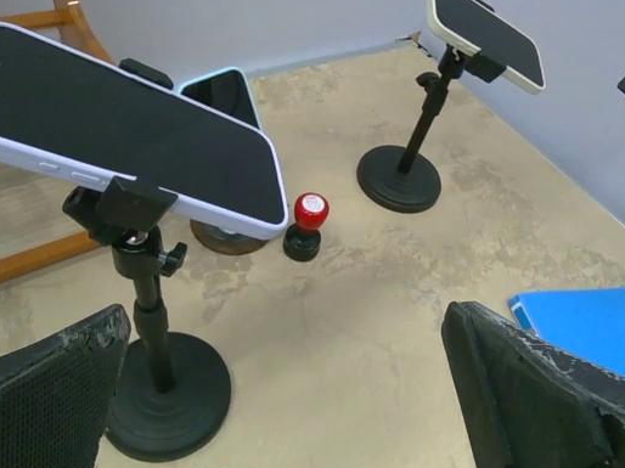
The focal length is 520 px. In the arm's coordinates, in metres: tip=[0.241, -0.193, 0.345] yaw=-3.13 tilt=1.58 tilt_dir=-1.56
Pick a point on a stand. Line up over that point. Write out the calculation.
Stand: pixel (170, 402)
Where the gripper would land: below the image
Error right in the image ≈ -0.059 m
Error up in the image ≈ 0.106 m
Image right, in the arm's axes = (cos(yaw), sin(yaw)) = (cos(-3.13), sin(-3.13)) = (-1.000, -0.012)
Image up, in the arm's axes = (-sin(yaw), cos(yaw)) = (0.012, -1.000)
Move = error right * image right + error up * image up = -0.059 * (-1.000, -0.012) + 0.106 * (0.012, -1.000) = (0.060, -0.105) m
New position = tip + move = (0.241, -0.193) + (0.060, -0.105) = (0.301, -0.298) m
Distance to move = sqrt(0.060^2 + (-0.105)^2) = 0.121 m
Lined up before moving (within 0.02 m)? 0.121 >= 0.02, so no
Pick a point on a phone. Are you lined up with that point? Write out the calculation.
Phone: pixel (52, 112)
Where the gripper would land: below the image
Error right in the image ≈ -0.101 m
Error up in the image ≈ 0.095 m
Image right, in the arm's axes = (cos(yaw), sin(yaw)) = (cos(-3.13), sin(-3.13)) = (-1.000, -0.012)
Image up, in the arm's axes = (-sin(yaw), cos(yaw)) = (0.012, -1.000)
Move = error right * image right + error up * image up = -0.101 * (-1.000, -0.012) + 0.095 * (0.012, -1.000) = (0.102, -0.094) m
New position = tip + move = (0.241, -0.193) + (0.102, -0.094) = (0.343, -0.287) m
Distance to move = sqrt(0.102^2 + (-0.094)^2) = 0.139 m
Lined up (within 0.02 m)? 0.139 >= 0.02, so no
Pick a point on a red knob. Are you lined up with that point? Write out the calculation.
Red knob: pixel (310, 206)
Where the gripper would land: below the image
Error right in the image ≈ 0.044 m
Error up in the image ≈ 0.293 m
Image right, in the arm's axes = (cos(yaw), sin(yaw)) = (cos(-3.13), sin(-3.13)) = (-1.000, -0.012)
Image up, in the arm's axes = (-sin(yaw), cos(yaw)) = (0.012, -1.000)
Move = error right * image right + error up * image up = 0.044 * (-1.000, -0.012) + 0.293 * (0.012, -1.000) = (-0.040, -0.294) m
New position = tip + move = (0.241, -0.193) + (-0.040, -0.294) = (0.201, -0.487) m
Distance to move = sqrt((-0.040)^2 + (-0.294)^2) = 0.297 m
Lined up (within 0.02 m)? 0.297 >= 0.02, so no
